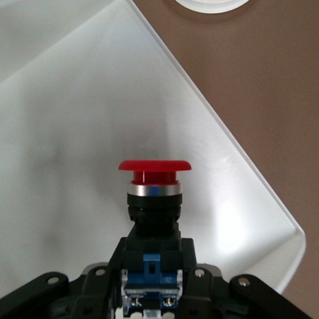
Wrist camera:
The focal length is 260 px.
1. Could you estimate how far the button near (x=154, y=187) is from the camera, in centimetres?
The depth is 13.4 centimetres.
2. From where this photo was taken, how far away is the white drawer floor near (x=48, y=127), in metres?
About 0.243 metres from the camera.
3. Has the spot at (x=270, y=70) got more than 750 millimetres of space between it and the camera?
No.
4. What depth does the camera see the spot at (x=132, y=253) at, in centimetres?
12.4 centimetres or so.
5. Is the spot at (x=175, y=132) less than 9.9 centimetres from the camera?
No.
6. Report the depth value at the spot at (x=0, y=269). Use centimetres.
Roughly 25.4 centimetres from the viewpoint.
